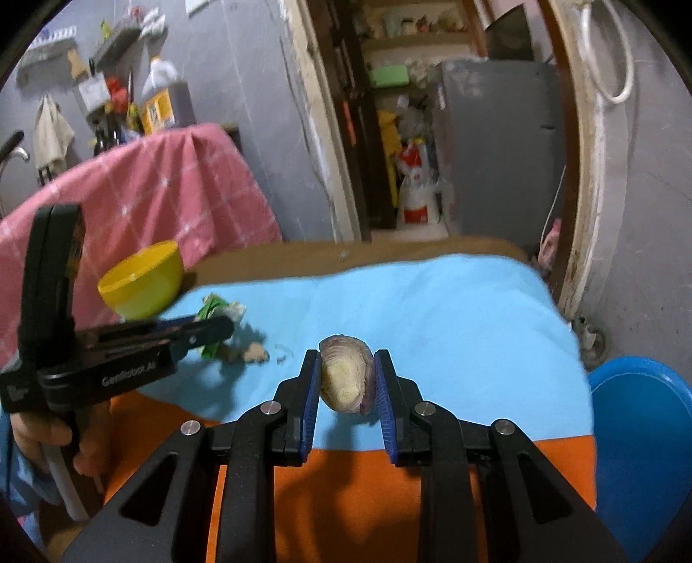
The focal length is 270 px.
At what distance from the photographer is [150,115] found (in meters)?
0.39

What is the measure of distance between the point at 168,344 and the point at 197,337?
0.109 ft

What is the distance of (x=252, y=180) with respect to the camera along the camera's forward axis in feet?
1.92

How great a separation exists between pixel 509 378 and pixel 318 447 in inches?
3.95

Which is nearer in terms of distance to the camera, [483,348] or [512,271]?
[483,348]

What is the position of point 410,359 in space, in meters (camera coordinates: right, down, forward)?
(0.038, 0.040, 0.142)

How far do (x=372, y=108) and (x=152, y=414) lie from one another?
1.50 metres

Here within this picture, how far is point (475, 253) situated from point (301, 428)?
19.0 centimetres

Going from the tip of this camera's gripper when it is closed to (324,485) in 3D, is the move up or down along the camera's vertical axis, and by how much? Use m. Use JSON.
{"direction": "down", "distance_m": 0.053}

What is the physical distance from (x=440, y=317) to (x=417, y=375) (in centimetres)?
4.2

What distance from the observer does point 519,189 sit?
81.1cm

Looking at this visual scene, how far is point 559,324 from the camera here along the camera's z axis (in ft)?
0.38

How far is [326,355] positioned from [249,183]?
58.0 centimetres

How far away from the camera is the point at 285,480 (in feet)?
0.34

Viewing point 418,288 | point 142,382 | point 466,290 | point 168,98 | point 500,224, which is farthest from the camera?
point 500,224

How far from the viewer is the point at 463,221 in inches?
38.45

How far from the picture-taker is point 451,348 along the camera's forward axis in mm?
133

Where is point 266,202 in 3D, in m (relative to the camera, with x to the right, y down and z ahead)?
(-0.192, -0.214, 0.625)

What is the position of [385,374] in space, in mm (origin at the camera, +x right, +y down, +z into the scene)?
(16, 33, 96)

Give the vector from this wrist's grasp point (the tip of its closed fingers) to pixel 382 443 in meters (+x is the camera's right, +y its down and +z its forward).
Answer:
(0.017, 0.035, -0.022)

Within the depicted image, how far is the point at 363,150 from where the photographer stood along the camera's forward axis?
4.280 ft

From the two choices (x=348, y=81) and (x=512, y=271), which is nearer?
(x=512, y=271)

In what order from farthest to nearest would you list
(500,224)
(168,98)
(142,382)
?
(500,224) > (168,98) > (142,382)

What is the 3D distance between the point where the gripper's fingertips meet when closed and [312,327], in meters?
0.08

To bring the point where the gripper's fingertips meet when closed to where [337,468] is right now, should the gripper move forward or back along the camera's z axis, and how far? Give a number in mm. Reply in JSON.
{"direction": "back", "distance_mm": 26}

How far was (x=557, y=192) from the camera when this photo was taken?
28.82 inches

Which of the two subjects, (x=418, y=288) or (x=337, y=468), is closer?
(x=337, y=468)
